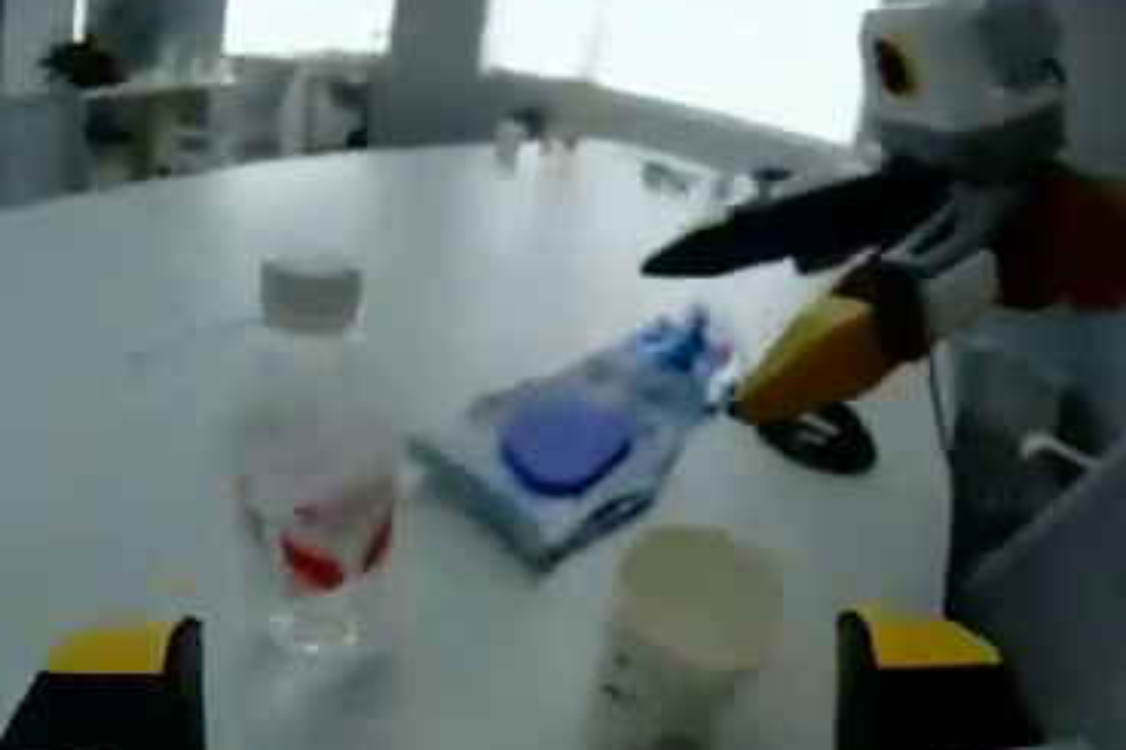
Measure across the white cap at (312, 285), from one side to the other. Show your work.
Real span ≈ 2.3 cm
Edge pixels: (312, 255), (312, 332)
Apparent span = 332 - 255 = 77 px
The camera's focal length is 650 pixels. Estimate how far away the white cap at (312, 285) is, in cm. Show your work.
Distance from the camera = focal length × real span / apparent span = 650 × 2.3 / 77 = 19.4 cm
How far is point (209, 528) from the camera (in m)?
0.316
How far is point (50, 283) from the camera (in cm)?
56.0
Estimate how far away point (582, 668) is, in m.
0.271
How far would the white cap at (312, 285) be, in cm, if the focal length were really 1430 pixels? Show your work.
Distance from the camera = focal length × real span / apparent span = 1430 × 2.3 / 77 = 42.7 cm
